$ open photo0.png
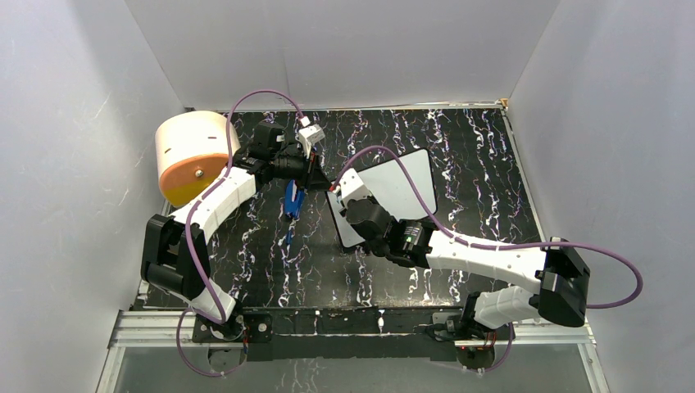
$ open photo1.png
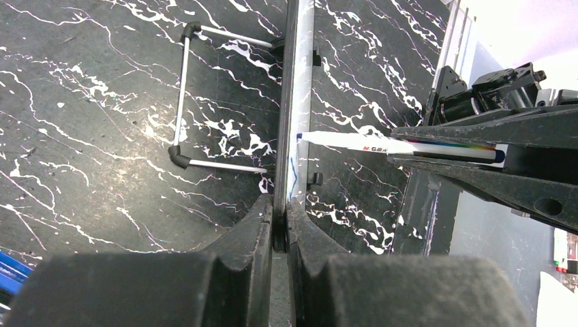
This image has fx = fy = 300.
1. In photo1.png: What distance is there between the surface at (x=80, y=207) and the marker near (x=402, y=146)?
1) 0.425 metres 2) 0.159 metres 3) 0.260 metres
3
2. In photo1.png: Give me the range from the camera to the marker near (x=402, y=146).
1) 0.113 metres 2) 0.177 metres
2
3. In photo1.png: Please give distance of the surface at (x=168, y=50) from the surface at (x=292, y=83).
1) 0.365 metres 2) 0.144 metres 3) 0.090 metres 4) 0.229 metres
4
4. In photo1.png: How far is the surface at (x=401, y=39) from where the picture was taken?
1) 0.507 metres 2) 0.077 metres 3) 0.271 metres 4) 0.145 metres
1
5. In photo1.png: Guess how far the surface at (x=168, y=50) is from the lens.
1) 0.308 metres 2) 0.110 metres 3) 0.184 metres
1
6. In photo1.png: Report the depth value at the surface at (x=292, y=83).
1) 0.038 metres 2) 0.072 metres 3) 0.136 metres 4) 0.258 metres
3
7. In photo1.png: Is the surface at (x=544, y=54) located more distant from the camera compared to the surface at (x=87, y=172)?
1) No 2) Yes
2
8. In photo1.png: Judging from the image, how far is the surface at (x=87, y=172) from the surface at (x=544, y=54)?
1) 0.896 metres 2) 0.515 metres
1
